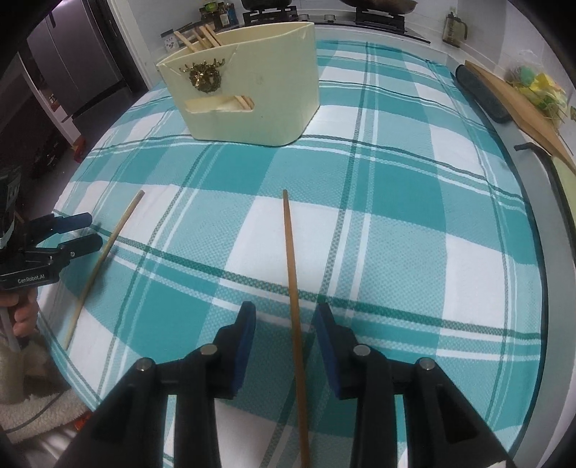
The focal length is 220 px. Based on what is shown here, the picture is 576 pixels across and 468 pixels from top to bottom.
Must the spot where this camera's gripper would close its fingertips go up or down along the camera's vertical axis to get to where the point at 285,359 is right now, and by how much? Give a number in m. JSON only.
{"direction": "down", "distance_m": 0.038}

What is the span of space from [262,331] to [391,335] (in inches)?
3.56

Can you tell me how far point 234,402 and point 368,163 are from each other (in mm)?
238

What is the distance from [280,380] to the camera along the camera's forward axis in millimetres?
131

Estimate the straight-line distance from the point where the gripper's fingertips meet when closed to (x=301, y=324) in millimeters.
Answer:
25

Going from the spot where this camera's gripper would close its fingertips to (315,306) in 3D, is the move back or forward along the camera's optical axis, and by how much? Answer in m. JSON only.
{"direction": "forward", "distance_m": 0.021}

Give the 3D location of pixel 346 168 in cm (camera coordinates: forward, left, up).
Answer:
(19.8, -6.0, 7.8)

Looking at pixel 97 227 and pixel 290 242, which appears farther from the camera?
pixel 97 227

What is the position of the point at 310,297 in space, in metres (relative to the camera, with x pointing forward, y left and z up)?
(0.154, -0.018, -0.034)

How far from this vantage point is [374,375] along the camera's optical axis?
2.49 inches

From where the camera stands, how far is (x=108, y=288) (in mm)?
178

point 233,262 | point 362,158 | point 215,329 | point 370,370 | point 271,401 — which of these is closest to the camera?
point 370,370

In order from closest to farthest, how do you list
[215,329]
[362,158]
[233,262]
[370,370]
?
1. [370,370]
2. [215,329]
3. [233,262]
4. [362,158]

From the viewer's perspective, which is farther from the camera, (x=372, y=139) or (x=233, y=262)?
(x=372, y=139)

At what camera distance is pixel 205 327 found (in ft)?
0.500

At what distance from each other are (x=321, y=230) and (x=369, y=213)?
0.045 m

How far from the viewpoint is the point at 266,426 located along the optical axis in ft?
0.381

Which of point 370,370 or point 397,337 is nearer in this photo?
point 370,370

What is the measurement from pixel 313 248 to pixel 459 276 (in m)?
0.128

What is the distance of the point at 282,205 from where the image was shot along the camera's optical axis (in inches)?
7.44

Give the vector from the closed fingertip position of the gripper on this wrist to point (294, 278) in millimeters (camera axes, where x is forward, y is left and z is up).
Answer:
(31, -6, 15)

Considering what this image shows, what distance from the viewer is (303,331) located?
144 millimetres

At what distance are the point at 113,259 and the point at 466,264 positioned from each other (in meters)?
0.348

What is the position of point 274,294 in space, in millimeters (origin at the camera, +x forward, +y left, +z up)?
(158, 7, -33)

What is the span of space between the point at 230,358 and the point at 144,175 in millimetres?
275

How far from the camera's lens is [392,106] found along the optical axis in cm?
23.9

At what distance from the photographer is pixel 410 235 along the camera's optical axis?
16.1cm
